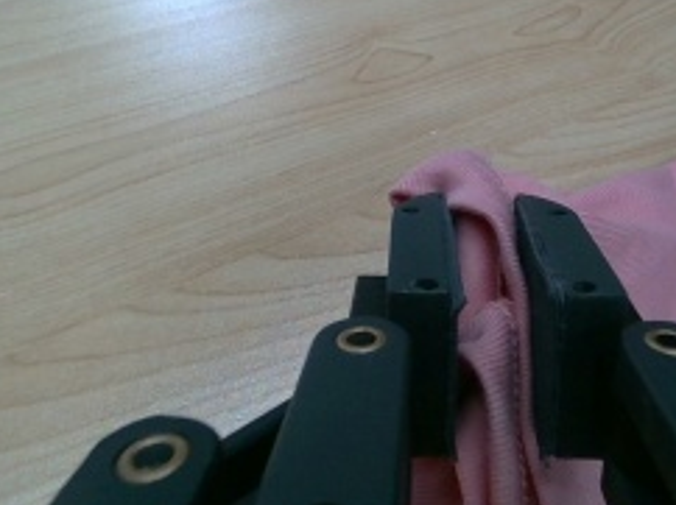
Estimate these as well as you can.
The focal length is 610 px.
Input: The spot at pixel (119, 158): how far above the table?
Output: It's 0 mm up.
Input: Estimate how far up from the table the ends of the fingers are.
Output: The tips are 51 mm up.
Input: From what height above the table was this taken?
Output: It's 146 mm up.
